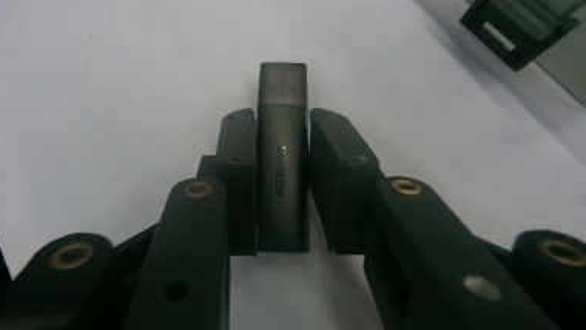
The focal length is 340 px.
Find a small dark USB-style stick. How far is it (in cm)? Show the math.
Position in the image: (282, 148)
Endpoints: (282, 63), (282, 250)
Apparent size = 250 - 63 = 187 px
Real size ≈ 5.6 cm
Depth = focal length * real size / apparent size = 340 * 5.6 / 187 = 10.2 cm
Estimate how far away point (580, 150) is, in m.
0.11
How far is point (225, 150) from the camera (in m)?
0.08
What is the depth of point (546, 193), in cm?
10.6
